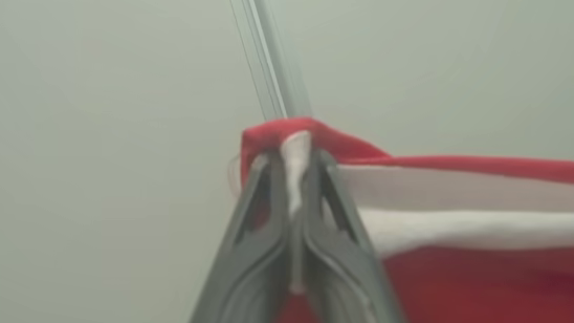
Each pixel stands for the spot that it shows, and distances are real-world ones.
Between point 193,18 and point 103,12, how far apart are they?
12.3cm

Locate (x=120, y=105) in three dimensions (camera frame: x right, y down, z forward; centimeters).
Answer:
(-21.9, -7.4, 68.7)

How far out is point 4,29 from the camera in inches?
25.80

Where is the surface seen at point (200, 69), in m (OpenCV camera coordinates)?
(-0.122, -0.130, 0.732)

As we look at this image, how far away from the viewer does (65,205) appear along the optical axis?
0.644 m

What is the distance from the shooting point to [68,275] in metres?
0.631

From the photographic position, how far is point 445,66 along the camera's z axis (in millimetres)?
852

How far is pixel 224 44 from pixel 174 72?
87mm

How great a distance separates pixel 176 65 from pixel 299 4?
0.715 ft

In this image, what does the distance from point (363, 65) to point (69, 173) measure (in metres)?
0.456

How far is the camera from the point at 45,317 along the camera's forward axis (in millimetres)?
614

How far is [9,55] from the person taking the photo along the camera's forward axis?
25.66 inches

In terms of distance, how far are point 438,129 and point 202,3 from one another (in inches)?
16.54

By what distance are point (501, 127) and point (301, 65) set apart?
0.367m

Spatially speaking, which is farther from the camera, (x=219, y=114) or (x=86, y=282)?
(x=219, y=114)

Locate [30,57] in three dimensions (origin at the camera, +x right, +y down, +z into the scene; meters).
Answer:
(-0.327, -0.134, 0.660)

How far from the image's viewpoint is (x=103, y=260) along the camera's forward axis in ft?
2.119

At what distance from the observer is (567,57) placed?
930 mm

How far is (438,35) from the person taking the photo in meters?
0.858
